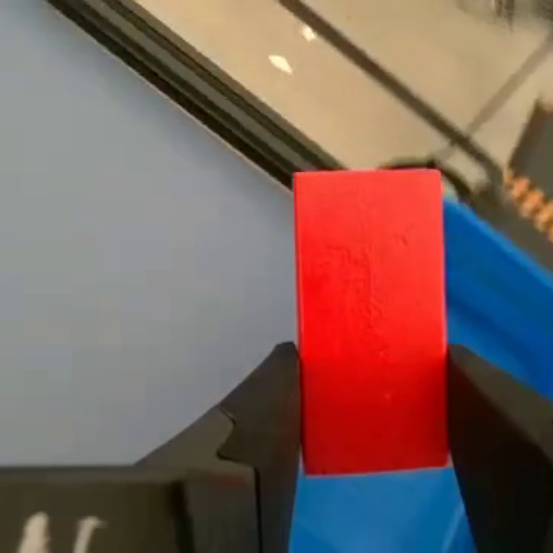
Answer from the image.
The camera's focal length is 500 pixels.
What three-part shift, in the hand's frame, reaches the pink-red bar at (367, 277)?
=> The pink-red bar at (367, 277) is 0.0 inches left, 0.9 inches up and 0.2 inches back.
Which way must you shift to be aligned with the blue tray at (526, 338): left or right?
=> Pretty sure it's right.
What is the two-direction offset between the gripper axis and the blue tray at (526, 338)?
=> To line the gripper up with the blue tray at (526, 338) in its own frame, it should move 3.5 inches right and 2.1 inches down.
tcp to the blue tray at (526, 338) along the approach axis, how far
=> The blue tray at (526, 338) is 4.6 inches ahead.
